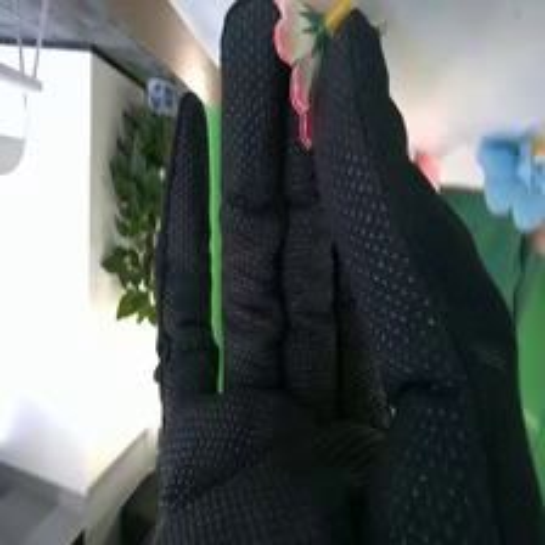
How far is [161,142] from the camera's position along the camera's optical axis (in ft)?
9.195

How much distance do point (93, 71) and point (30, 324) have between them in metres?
1.494

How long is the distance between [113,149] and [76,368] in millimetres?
1236

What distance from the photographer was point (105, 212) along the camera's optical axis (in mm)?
2652

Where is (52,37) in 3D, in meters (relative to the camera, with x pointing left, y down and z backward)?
(1.885, -1.110, -2.307)

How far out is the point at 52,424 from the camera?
104.47 inches

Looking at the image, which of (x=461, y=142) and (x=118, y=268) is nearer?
(x=461, y=142)

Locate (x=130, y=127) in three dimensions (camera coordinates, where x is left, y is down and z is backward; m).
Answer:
(1.464, -0.813, -2.760)

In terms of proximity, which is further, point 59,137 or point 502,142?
point 59,137

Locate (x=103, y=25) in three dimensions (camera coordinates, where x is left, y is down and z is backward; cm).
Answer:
(126.2, -101.4, -200.1)

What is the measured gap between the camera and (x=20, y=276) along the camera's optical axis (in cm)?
259.7

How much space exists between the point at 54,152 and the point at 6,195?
546 millimetres

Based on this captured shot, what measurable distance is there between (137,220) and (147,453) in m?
1.903

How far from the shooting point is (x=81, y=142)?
2473 mm

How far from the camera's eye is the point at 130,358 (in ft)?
10.165

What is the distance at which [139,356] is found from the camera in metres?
3.238

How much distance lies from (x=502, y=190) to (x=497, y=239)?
0.710 metres

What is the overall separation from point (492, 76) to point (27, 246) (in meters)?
3.451

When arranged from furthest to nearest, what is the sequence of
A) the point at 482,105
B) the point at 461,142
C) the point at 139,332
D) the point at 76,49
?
1. the point at 139,332
2. the point at 76,49
3. the point at 461,142
4. the point at 482,105

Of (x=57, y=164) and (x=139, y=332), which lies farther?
(x=139, y=332)

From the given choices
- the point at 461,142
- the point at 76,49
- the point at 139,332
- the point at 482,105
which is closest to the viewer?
the point at 482,105

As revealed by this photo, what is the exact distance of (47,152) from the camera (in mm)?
2501

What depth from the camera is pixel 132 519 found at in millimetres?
3205
